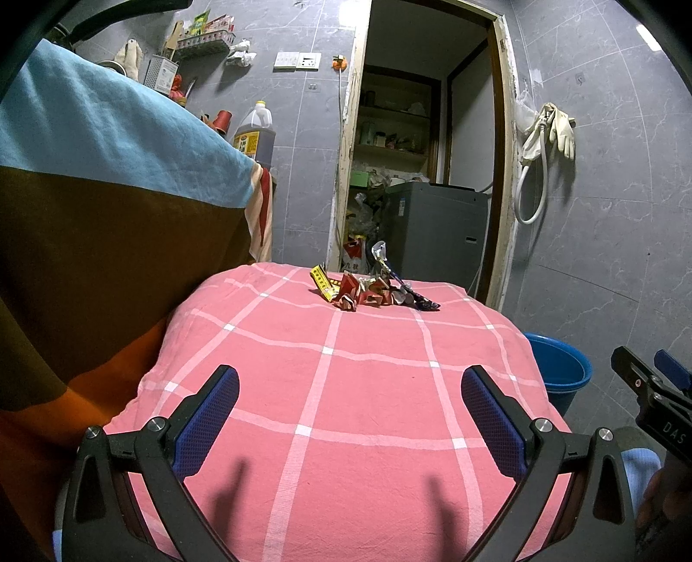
**Question:** What distance is the spot at x=561, y=317 from the camera at? Measure in cm.
**Answer:** 73.6 centimeters.

**Question:** Guess how far the pink checked cloth at x=367, y=388 is from the lens. Measure in cm.
**Answer:** 20.3 centimeters.

**Question:** Distance, the red cup at x=222, y=121 to the pink checked cloth at x=367, y=388? Measure in cm.
**Answer:** 94.7 centimeters.

**Question:** Determine whether the yellow wrapper at x=321, y=280 is positioned at a distance of less than 20 centimeters from the camera. True or false?
**Answer:** False.

**Question:** The spot at x=482, y=196 vs the red cup at x=222, y=121: how much deeper into the scene is the first? Measure in cm.
**Answer:** 57.3 centimeters.

